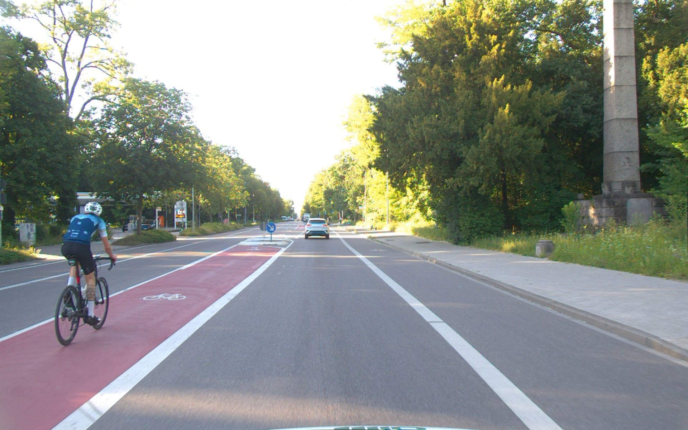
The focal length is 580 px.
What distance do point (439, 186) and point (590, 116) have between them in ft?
25.8

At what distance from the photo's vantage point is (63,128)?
3859 centimetres

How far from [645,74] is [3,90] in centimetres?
3547

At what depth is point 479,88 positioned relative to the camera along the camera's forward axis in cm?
2724

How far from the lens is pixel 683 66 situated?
23943 mm

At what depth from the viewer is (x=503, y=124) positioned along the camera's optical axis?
76.2 ft

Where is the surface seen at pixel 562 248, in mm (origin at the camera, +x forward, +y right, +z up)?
(18798, 6909, -1143)

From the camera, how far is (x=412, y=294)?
1159 cm

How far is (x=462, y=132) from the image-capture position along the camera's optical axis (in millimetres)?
24997

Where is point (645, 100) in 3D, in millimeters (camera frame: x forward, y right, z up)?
(24973, 12749, 4573)

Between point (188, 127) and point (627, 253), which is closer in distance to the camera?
point (627, 253)

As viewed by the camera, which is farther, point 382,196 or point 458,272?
point 382,196

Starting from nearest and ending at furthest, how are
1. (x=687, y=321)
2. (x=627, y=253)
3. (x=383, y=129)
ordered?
(x=687, y=321) → (x=627, y=253) → (x=383, y=129)

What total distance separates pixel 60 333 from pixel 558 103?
23630 millimetres

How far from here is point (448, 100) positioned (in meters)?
26.4

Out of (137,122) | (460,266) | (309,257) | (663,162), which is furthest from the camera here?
(137,122)

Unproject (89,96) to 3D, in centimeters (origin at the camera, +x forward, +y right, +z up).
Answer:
(4692, -2107, 889)

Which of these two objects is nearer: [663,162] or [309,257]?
[309,257]

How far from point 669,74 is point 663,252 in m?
13.0

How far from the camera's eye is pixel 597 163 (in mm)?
28234

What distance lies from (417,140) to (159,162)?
73.5 ft

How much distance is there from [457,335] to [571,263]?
32.1ft

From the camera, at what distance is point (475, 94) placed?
86.1 feet
